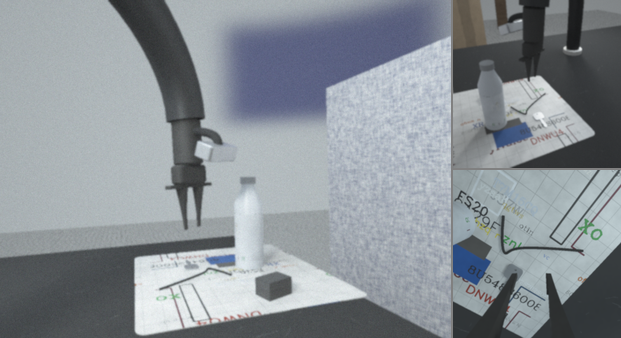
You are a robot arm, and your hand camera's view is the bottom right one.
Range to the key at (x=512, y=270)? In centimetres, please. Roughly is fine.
22
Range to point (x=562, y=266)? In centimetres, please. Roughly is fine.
22
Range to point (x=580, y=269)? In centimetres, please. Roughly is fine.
22
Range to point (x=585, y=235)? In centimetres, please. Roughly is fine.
20
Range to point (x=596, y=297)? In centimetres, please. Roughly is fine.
23
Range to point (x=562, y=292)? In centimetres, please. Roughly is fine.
23
